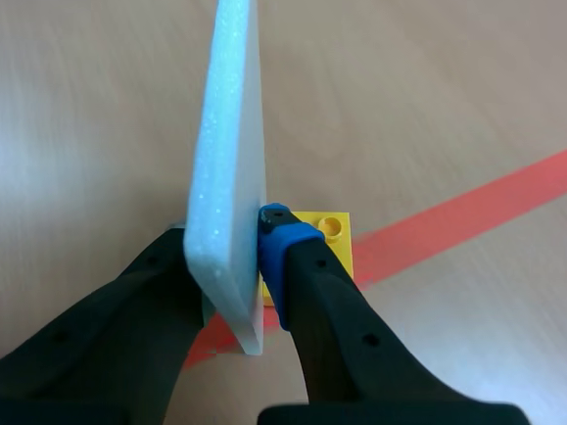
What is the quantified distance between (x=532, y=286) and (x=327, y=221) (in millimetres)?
103

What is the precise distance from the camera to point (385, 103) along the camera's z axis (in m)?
0.212

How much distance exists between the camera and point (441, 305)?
0.165 m

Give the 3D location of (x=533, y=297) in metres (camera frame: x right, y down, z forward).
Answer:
(0.111, 0.038, 0.167)

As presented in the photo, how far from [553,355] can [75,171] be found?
9.07 inches

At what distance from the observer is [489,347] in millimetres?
158

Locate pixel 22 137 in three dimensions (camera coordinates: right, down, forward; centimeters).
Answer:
(-13.4, -3.8, 19.4)

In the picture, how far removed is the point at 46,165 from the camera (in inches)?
7.39

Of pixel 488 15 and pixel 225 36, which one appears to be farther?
pixel 488 15

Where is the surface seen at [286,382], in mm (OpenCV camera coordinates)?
(1, 67, 150)

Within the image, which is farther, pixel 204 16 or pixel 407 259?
pixel 204 16

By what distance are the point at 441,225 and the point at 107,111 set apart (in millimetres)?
181

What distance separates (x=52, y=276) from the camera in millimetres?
165

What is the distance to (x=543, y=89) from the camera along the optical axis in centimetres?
22.1

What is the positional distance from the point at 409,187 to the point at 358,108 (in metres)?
0.054

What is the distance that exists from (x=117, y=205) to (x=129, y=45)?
106 millimetres

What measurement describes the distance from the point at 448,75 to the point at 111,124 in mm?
192

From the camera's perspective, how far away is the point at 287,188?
18.7 cm

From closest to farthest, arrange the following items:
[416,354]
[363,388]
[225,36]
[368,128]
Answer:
[363,388]
[225,36]
[416,354]
[368,128]

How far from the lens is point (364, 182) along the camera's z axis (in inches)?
7.48

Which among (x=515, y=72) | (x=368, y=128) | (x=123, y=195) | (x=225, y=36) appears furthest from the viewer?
(x=515, y=72)

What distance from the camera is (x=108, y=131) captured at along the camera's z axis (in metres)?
0.198

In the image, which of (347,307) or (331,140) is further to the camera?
(331,140)
